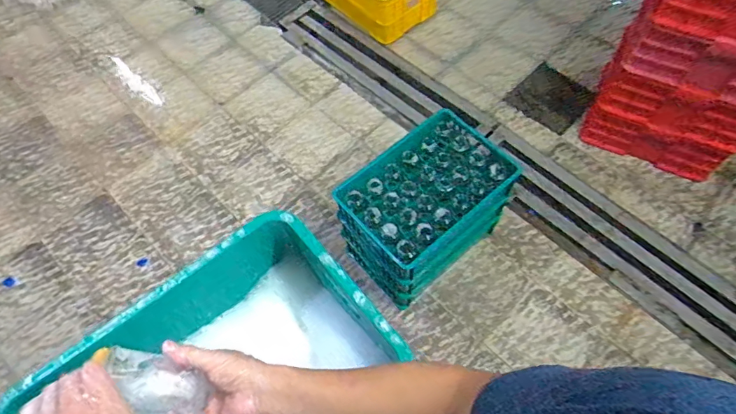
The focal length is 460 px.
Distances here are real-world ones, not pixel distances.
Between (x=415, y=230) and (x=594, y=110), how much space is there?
1138 mm

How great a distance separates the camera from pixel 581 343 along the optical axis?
5.356 feet

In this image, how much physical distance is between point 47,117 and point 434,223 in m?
1.92

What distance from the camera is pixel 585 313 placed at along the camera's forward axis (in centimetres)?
170.4

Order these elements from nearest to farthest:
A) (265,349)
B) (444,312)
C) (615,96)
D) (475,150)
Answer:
(265,349), (475,150), (444,312), (615,96)

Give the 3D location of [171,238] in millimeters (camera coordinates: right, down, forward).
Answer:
(-767, 124, 1797)

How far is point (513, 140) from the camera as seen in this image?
2042 millimetres

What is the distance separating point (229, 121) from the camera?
208.8 cm

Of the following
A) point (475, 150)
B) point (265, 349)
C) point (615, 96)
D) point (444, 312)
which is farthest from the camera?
point (615, 96)

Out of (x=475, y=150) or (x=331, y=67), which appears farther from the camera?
(x=331, y=67)

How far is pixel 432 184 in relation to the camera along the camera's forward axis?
1468 millimetres

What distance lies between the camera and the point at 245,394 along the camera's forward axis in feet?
1.71

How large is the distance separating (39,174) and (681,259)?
282.0cm

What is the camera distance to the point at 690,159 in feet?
6.69

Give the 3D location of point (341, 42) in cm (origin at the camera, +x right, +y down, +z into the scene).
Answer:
(-13.8, -84.5, 235.7)

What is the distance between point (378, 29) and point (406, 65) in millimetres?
227

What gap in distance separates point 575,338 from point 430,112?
1.11 metres

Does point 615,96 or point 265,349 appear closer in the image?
point 265,349

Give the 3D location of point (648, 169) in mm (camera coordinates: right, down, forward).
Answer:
(1287, -172, 2113)

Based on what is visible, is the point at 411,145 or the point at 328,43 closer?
the point at 411,145

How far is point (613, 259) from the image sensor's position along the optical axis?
1.88 meters

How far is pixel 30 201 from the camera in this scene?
189.1 cm

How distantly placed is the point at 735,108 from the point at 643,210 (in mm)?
518
